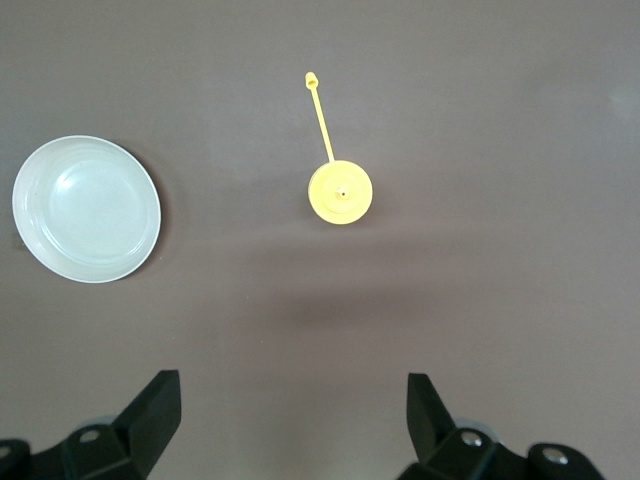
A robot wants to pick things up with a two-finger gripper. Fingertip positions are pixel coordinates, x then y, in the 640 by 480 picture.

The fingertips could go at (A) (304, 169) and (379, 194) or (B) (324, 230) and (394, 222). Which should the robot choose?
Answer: A

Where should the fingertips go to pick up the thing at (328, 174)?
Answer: [[319, 225], [360, 157]]

